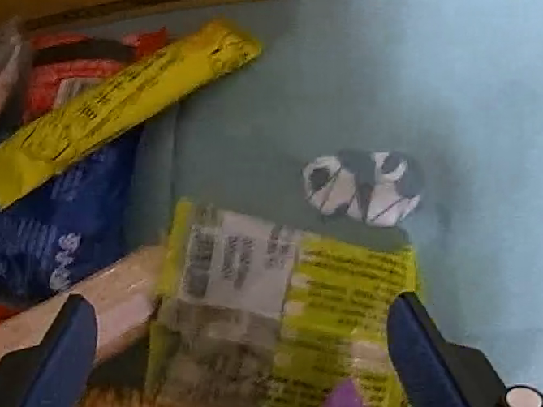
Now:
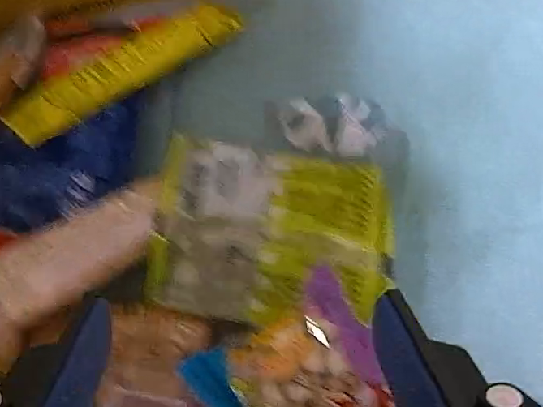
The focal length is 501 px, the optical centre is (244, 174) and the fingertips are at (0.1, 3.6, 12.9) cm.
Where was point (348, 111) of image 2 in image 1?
[380, 169]
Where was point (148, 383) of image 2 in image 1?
out of view
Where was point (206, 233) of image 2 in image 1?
[212, 325]
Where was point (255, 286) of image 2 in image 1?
[265, 390]
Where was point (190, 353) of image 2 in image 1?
out of view
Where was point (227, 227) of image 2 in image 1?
[237, 320]
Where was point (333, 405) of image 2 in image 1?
out of view
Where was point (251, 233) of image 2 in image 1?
[264, 330]
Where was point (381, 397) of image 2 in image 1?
out of view
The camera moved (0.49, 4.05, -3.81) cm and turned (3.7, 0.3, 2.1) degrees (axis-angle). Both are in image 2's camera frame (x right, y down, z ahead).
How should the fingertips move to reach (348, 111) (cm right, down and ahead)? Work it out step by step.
Same point in image 1: (380, 169)
Lens distortion: small
Corrected for the turn = (380, 169) rotated by (-3.7, -0.3, -2.1) degrees = (378, 196)
Shift in y = 196 - 111 = 85 px
Pixels from centre = 196 - 174 = 22 px
Depth = (focal length · move down - pixels from centre · move ahead) / shift = (501 · 4.05 - 22 · (-3.81)) / 85 = (2029.05 - (-83.82)) / 85 = 2112.87 / 85 = 24.9 cm
Right of the camera = (x - centre x) · depth / focal length = (348 - 244) · 24.9 / 501 = 5.2 cm
Down from the camera = (y - centre y) · depth / focal length = (111 - 174) · 24.9 / 501 = -3.1 cm
From the fingertips = (right, down, depth) - fingertips = (5.2, -3.1, 24.9) - (0.1, 3.6, 12.9) = (5.1, -6.7, 12.0) cm
Between the fingers? no
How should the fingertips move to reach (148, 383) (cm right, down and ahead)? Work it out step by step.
Same point in image 1: out of view, so can't triangulate
Depth by eye ≈ 18.1 cm
Right of the camera ≈ -3.7 cm
Down from the camera ≈ 8.2 cm
From the fingertips = (right, down, depth) - fingertips = (-3.7, 8.2, 18.1) - (0.1, 3.6, 12.9) = (-3.8, 4.6, 5.2) cm
Between the fingers? no
